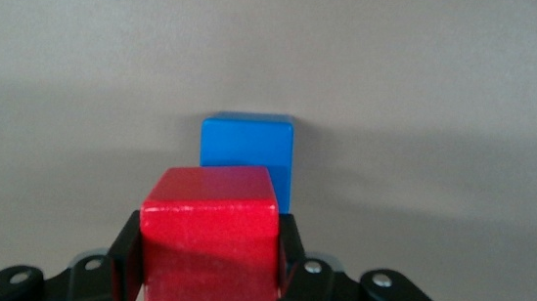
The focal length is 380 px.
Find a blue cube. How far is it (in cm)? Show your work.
Location: (246, 153)
Endpoints: (200, 160), (291, 165)
Apparent size = √((291 − 200)² + (165 − 160)²) = 91 px
True size ≈ 4.9 cm
Depth = focal length × true size ÷ apparent size = 380 × 4.9 ÷ 91 = 20.5 cm
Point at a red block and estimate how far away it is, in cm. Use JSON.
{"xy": [209, 236], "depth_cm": 13.7}
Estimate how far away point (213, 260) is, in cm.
13.8
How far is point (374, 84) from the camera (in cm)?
23.9
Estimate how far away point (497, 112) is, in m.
0.231
